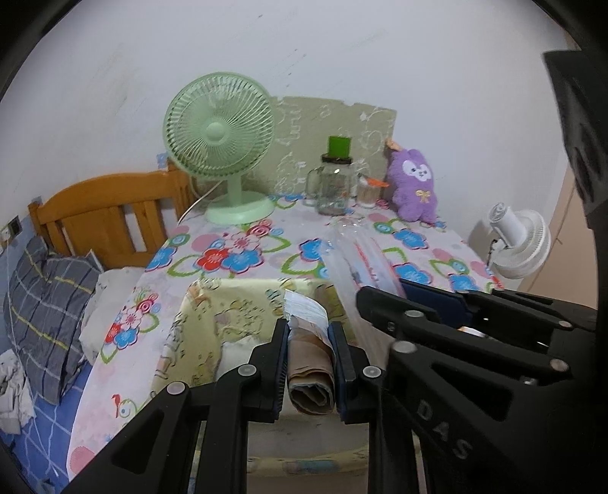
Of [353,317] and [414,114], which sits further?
[414,114]

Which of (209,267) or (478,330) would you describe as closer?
(478,330)

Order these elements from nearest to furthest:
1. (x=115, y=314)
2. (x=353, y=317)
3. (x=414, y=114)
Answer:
1. (x=353, y=317)
2. (x=115, y=314)
3. (x=414, y=114)

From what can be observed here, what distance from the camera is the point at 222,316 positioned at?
8.67 inches

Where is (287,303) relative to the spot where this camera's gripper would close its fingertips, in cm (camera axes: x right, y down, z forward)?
(-1.1, -1.3, 0.3)

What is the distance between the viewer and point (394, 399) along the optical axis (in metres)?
0.057

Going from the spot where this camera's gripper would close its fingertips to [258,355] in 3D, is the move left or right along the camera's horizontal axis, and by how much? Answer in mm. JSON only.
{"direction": "left", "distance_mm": 20}

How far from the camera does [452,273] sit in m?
0.391

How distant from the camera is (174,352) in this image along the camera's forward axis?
144 millimetres

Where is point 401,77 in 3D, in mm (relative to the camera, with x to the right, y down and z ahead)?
(264, -525, 453)

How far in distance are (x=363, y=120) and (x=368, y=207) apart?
0.250 m

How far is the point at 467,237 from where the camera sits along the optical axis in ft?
2.595

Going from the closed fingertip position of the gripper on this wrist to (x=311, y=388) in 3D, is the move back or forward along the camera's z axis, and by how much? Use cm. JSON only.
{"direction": "back", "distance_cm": 4.8}

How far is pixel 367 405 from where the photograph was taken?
61 millimetres

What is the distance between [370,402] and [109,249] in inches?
38.20

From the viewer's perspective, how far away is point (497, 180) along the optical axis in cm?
63.9

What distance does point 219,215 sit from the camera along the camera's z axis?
50.2cm

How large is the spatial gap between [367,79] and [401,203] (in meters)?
0.362

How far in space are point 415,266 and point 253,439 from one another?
1.245ft

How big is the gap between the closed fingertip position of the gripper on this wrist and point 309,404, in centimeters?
5.2

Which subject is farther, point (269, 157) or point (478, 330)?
point (269, 157)

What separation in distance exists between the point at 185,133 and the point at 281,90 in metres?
0.300

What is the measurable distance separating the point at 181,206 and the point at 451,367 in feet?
2.309

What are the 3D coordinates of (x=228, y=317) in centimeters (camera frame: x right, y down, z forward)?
(-7.7, 5.1, 22.0)

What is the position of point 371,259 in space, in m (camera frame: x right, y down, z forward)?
(0.041, -0.004, 0.142)

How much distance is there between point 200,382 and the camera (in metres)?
0.170

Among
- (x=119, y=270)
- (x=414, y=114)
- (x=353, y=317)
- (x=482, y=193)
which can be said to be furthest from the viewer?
(x=482, y=193)
